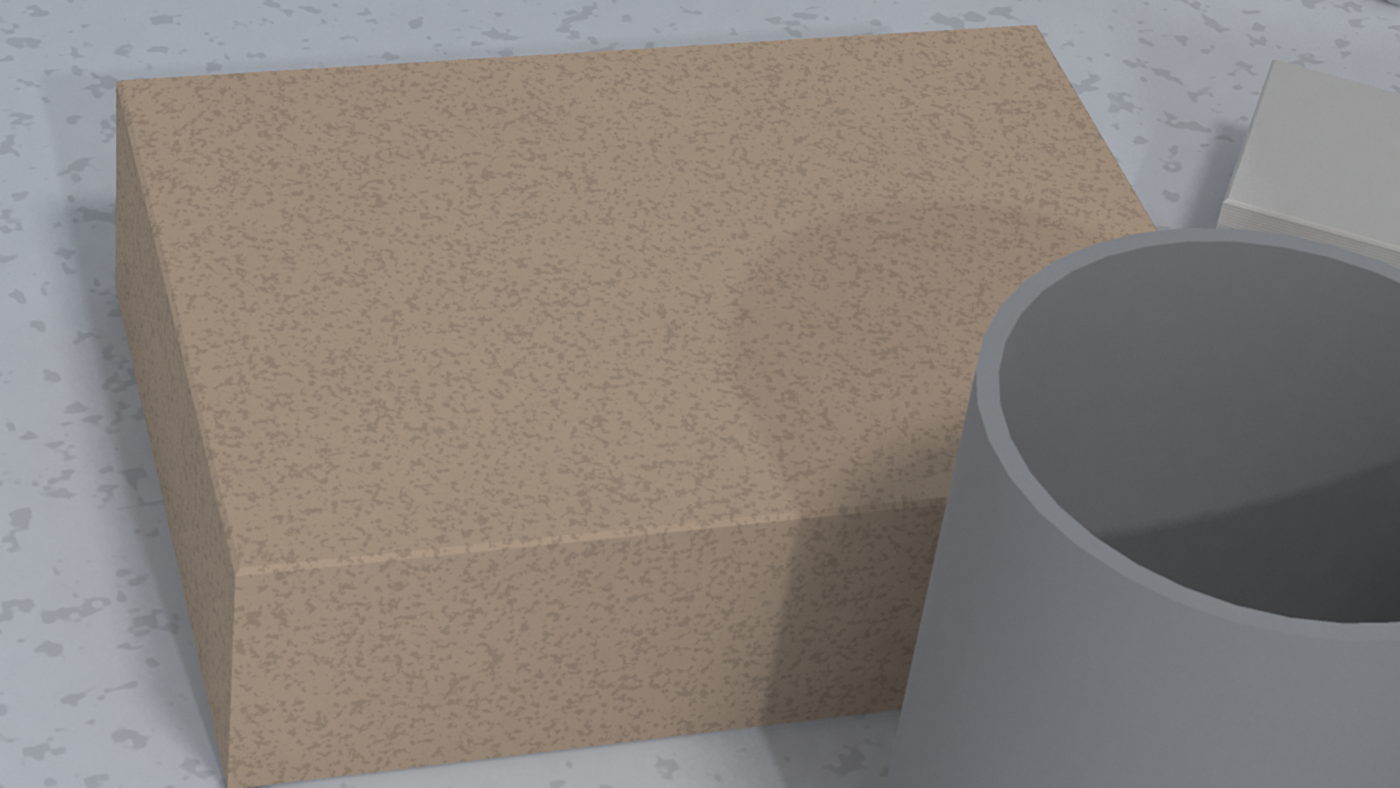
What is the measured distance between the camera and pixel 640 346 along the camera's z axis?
53.0 centimetres

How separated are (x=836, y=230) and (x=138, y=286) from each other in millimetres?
117

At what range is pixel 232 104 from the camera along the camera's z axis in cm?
56.6

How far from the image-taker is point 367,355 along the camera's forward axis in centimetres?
52.0

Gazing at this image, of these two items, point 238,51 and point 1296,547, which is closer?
point 1296,547

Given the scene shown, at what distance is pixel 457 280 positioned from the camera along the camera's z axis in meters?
0.537

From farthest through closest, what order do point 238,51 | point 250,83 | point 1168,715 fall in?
1. point 238,51
2. point 250,83
3. point 1168,715

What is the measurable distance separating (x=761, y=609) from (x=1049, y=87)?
13.1 centimetres

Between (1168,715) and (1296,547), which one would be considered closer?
(1168,715)

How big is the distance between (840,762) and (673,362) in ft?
0.223

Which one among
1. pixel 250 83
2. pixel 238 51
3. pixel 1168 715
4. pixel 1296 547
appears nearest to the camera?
pixel 1168 715

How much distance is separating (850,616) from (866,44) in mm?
126

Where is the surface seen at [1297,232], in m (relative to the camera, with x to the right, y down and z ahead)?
(0.108, -0.029, 0.612)

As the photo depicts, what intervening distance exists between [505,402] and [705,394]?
3.1 cm

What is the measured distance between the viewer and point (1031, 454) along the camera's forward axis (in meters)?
0.481

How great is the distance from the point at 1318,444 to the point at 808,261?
0.100 metres

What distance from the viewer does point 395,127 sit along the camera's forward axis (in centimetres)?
56.6

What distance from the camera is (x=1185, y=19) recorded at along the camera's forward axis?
0.705 m

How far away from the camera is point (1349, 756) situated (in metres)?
0.423

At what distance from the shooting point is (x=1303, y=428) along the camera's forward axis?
487 mm

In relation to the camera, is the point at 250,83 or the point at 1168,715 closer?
the point at 1168,715

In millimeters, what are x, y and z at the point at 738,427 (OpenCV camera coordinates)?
(6, 5, 517)

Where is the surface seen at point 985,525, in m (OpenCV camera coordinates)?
(0.037, 0.017, 0.435)
